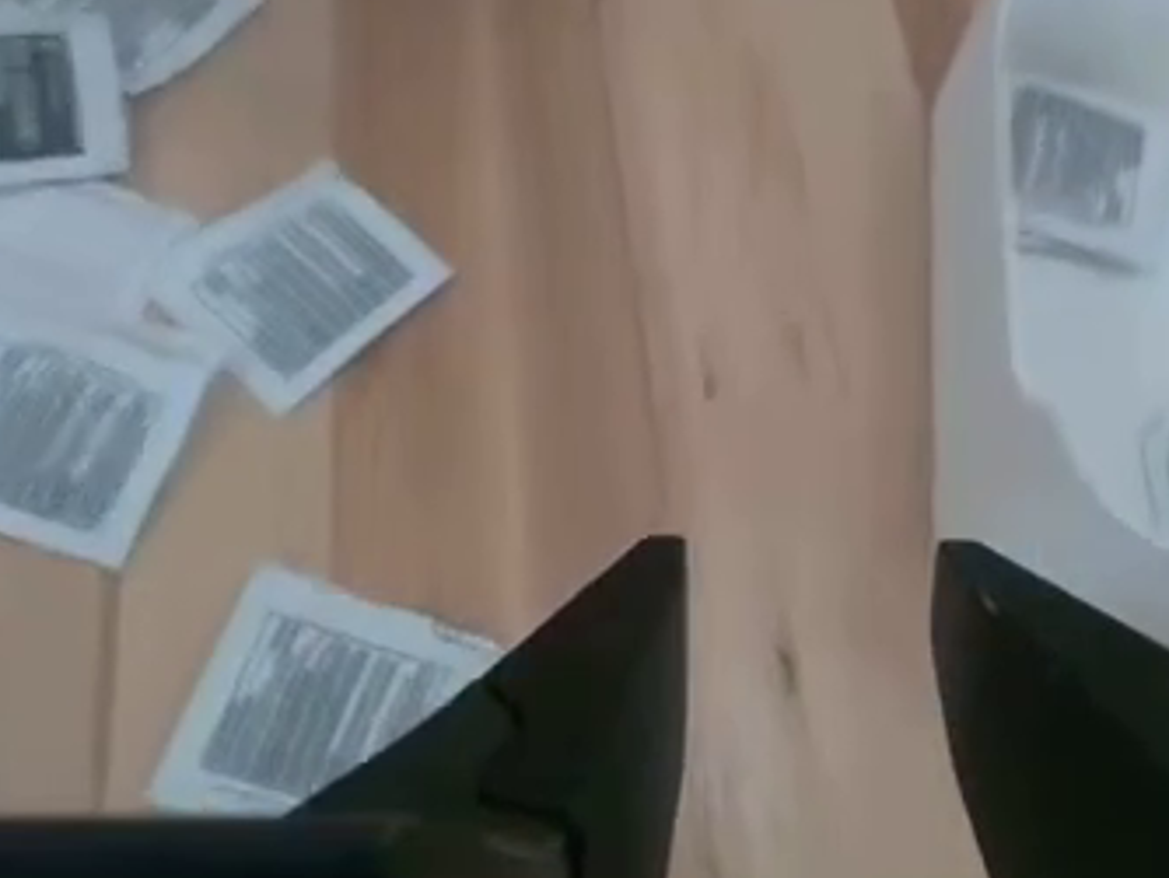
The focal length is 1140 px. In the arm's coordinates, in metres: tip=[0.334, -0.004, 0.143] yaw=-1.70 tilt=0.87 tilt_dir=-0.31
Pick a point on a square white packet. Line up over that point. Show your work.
Square white packet: pixel (295, 281)
Where the gripper would land: (615, 803)
Error right in the image ≈ -0.086 m
Error up in the image ≈ 0.119 m
Image right, in the arm's axes = (cos(yaw), sin(yaw)) = (cos(-1.70), sin(-1.70)) = (-0.129, -0.992)
Image up, in the arm's axes = (-sin(yaw), cos(yaw)) = (0.992, -0.129)
Move = error right × image right + error up × image up = -0.086 × (-0.129, -0.992) + 0.119 × (0.992, -0.129) = (0.129, 0.070) m
New position = tip + move = (0.334, -0.004) + (0.129, 0.070) = (0.463, 0.066) m
Distance to move = √(0.129² + 0.070²) = 0.147 m
Lined up to begin with (within 0.02 m)? 0.147 ≥ 0.02, so no
